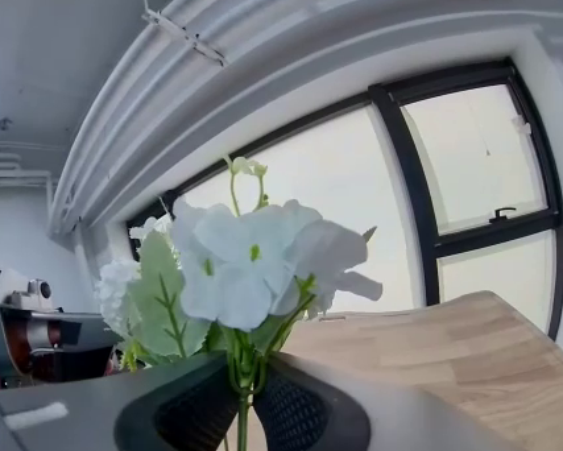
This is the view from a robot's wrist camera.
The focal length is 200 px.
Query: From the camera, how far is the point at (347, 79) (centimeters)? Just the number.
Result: 86.5
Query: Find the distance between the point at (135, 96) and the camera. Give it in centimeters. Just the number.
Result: 76.0
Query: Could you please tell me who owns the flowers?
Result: Sorry, the photo can't tell me that.
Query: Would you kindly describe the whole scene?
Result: This is a wide, distorted view of a room with pale flowers and green leaves in front, between the dark pads of a gripper. Behind them are a light wooden surface and bright windows with black frames, with pale pipes running overhead. Some dark and white items sit off to the left.
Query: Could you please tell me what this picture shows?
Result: A gripper with dark textured pads is at the stem of some pale flowers with green leaves, with a wooden surface and windows behind them.
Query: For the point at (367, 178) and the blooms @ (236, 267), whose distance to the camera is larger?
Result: point at (367, 178)
